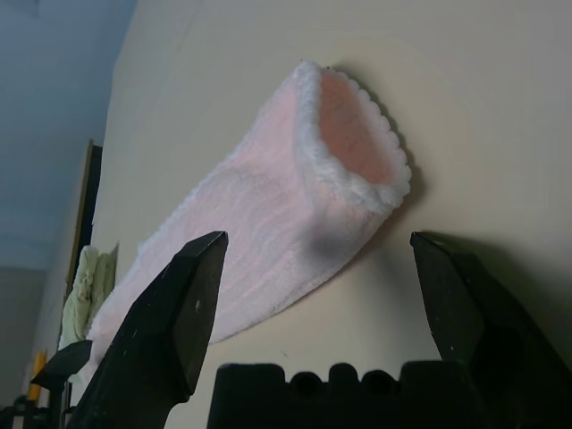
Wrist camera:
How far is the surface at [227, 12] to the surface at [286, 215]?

0.276m

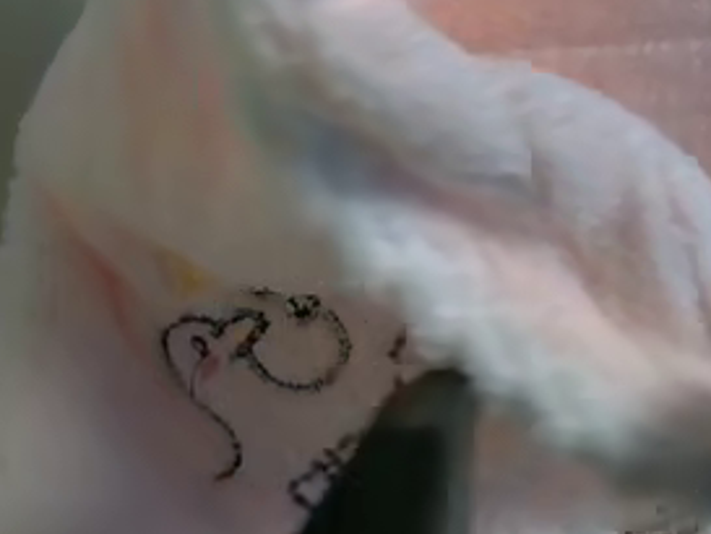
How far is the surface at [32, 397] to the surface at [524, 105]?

0.110m

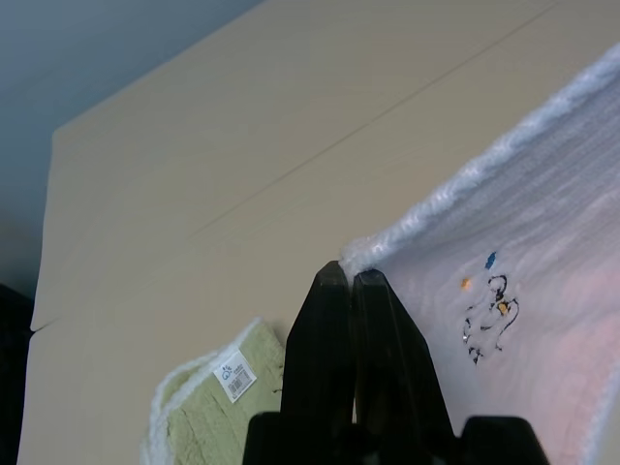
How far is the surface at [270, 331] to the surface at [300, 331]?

0.213m

